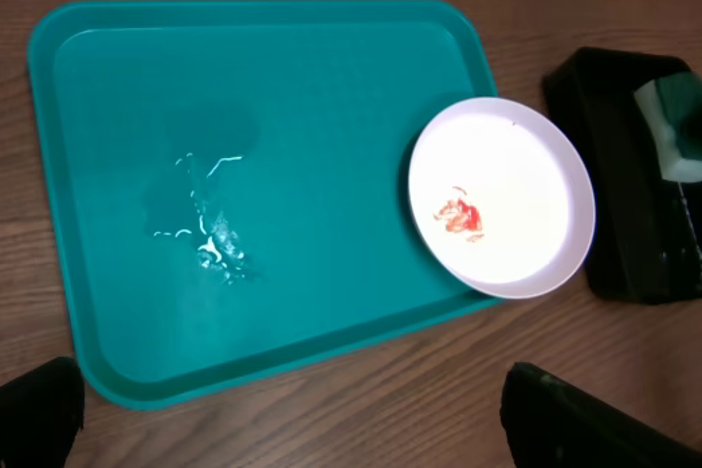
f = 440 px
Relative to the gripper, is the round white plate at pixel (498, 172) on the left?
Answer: No.
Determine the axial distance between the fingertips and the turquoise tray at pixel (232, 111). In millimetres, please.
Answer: 295 mm.
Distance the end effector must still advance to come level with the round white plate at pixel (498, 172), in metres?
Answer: 0.329 m.
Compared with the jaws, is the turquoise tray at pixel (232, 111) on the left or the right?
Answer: Left.
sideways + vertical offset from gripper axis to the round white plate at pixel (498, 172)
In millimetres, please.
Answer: Right: 198 mm, down: 64 mm.
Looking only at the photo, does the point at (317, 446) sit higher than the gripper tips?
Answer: No.
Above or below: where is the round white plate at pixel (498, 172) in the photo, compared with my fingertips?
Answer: Above.
